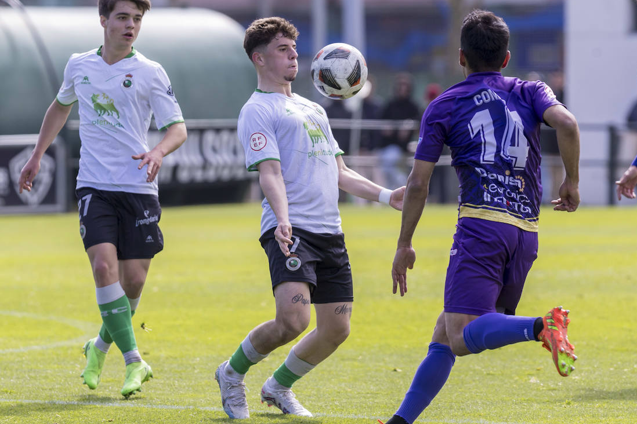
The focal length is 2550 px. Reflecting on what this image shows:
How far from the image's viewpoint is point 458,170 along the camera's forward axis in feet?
36.9

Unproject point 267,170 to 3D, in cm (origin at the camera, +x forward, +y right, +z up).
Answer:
(1200, -24, 20)

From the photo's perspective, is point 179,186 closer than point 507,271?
No

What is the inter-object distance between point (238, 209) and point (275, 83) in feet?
113

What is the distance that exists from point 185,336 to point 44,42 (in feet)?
93.0

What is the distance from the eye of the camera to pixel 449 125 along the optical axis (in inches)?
432

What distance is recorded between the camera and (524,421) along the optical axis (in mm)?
12293

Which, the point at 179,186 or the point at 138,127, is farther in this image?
the point at 179,186

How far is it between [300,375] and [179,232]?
2462 cm

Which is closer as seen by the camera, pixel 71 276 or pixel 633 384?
pixel 633 384

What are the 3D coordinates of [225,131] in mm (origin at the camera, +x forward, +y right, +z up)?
(47327, -1726, 1490)

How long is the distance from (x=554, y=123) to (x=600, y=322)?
8969 mm

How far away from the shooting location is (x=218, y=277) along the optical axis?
25978 millimetres

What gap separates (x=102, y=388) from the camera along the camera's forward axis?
14.3m

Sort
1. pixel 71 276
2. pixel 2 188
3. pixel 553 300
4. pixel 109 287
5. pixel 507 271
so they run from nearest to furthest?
1. pixel 507 271
2. pixel 109 287
3. pixel 553 300
4. pixel 71 276
5. pixel 2 188

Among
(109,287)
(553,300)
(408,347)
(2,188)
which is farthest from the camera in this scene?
(2,188)

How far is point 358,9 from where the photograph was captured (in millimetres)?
58874

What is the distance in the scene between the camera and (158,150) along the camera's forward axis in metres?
13.5

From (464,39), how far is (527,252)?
978 mm

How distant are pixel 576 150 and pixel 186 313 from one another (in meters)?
10.3

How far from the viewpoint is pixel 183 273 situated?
88.0 ft

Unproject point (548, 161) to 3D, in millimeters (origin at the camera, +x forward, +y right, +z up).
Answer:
(49538, 4459, 973)

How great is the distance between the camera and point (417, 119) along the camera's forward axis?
47232 mm
